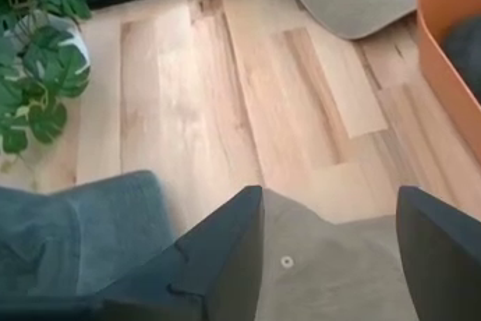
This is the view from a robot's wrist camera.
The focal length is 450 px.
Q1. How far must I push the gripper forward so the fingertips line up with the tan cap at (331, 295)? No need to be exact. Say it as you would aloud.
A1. sixteen centimetres

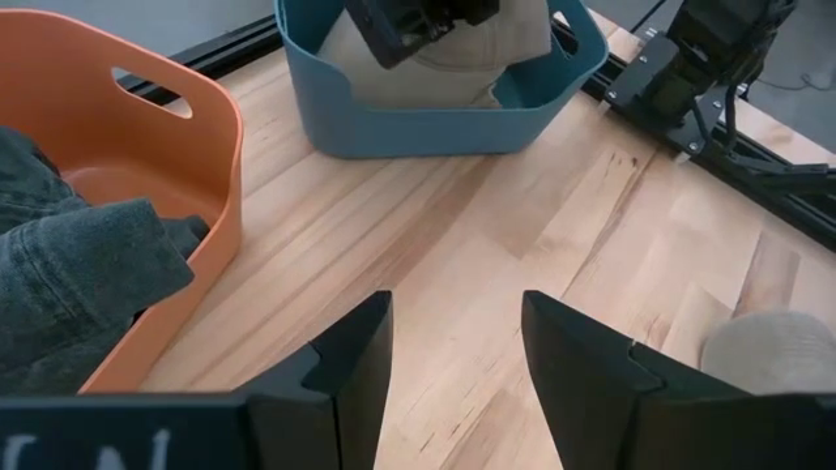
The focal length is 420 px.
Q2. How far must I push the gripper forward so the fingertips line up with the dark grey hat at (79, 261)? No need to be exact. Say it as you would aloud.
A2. eight centimetres

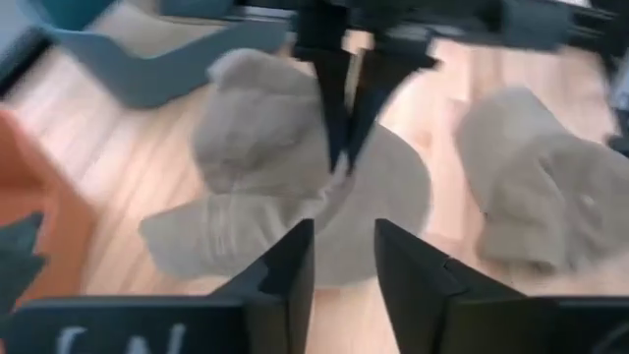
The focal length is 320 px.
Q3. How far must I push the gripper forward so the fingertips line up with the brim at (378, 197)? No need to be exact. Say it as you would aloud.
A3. eleven centimetres

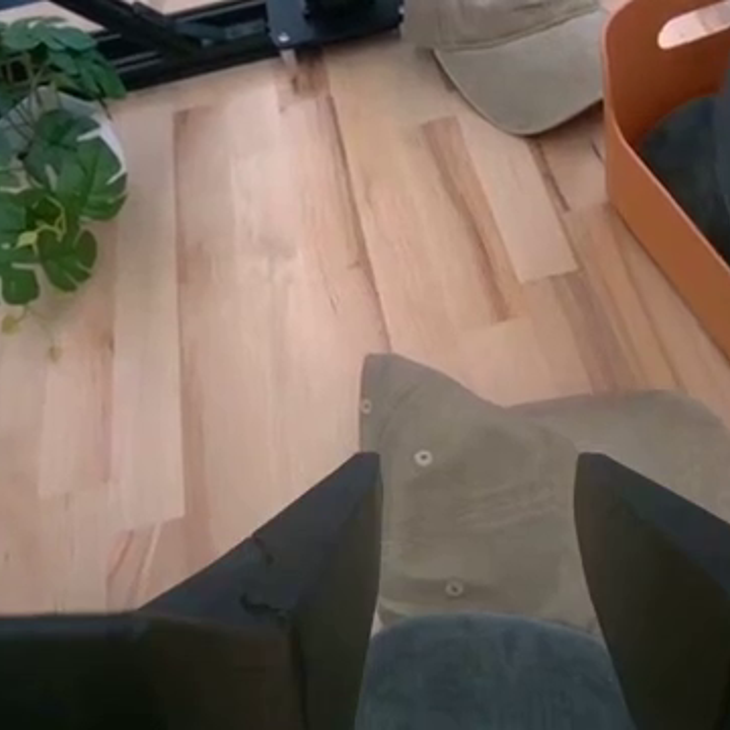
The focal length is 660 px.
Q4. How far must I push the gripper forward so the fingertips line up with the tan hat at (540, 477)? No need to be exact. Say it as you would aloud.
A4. eighteen centimetres

